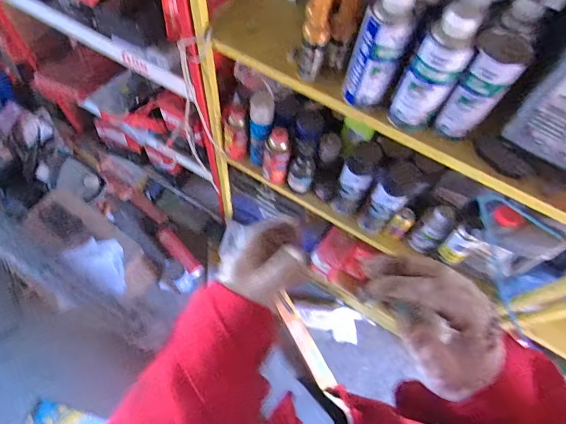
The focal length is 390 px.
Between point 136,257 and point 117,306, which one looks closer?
point 117,306

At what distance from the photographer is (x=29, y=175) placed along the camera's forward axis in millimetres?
1391

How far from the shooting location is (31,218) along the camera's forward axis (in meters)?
1.225

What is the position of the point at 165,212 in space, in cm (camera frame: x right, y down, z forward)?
(-46.7, 0.0, 152.9)

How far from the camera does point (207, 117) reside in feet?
3.001

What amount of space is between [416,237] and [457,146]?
14.31 inches

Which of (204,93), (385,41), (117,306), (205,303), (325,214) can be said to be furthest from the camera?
(117,306)

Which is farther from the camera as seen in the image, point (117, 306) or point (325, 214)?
point (117, 306)

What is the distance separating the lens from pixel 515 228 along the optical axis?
754 mm

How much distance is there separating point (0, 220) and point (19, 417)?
2.071 ft

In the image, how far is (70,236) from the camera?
4.052 feet

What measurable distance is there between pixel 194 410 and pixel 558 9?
574 mm

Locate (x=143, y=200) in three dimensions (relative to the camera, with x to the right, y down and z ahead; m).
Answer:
(-0.546, -0.044, 1.499)

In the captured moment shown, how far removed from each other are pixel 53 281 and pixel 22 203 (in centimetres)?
40.7

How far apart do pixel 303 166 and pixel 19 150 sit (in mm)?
1216

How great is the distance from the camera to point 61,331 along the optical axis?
1375mm

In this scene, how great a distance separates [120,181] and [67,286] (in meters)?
0.464

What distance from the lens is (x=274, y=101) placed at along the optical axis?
0.849 m

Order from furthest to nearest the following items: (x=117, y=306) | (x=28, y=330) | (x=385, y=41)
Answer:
(x=28, y=330), (x=117, y=306), (x=385, y=41)

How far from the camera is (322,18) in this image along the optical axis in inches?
22.14

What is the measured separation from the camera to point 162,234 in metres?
1.532

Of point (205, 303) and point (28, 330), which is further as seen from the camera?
point (28, 330)

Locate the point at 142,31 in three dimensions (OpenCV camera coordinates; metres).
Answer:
(-0.306, -0.391, 0.821)
